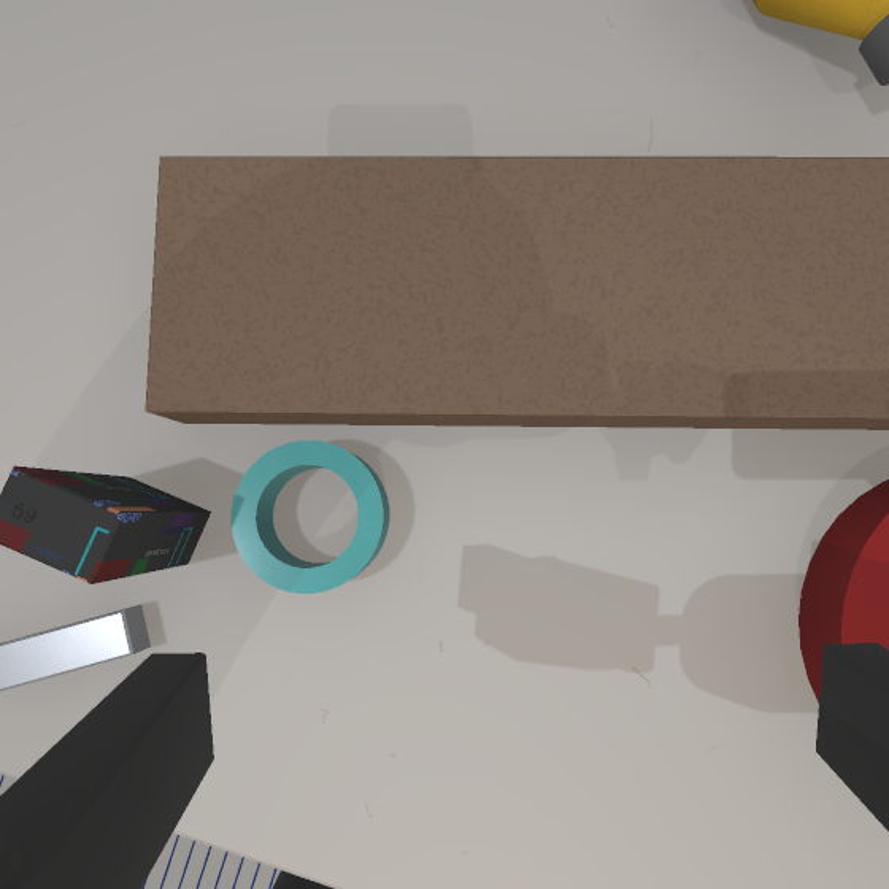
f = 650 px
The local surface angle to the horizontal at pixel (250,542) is 1 degree.
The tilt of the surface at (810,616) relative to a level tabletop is 90 degrees.
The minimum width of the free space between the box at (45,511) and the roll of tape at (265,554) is 1.3 centimetres.
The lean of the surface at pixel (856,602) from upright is 90 degrees.
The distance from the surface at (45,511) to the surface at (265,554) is 6.1 centimetres.
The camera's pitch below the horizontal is 84 degrees.
